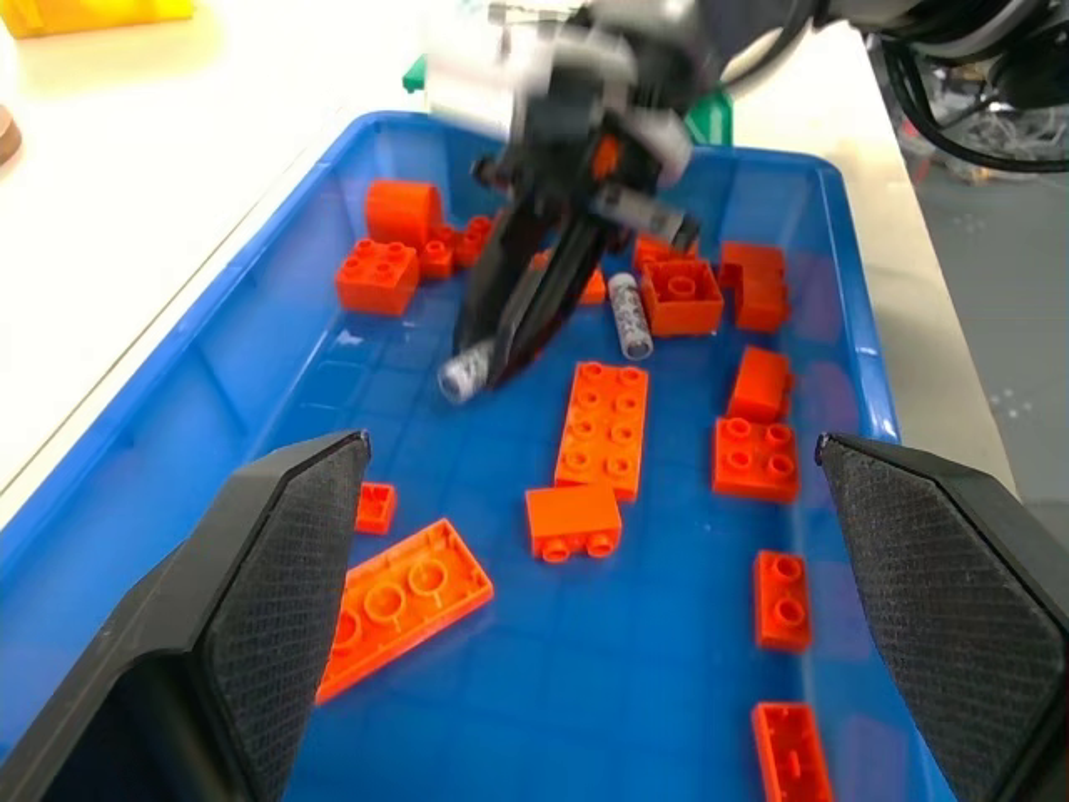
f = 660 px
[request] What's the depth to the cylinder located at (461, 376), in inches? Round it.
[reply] That's 10 inches.
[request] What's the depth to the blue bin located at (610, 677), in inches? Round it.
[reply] That's 8 inches.
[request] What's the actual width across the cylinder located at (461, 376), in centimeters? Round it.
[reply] Around 2 centimeters, I'd say.
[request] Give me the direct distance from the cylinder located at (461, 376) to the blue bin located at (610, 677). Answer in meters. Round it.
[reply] Best guess: 0.12 meters.
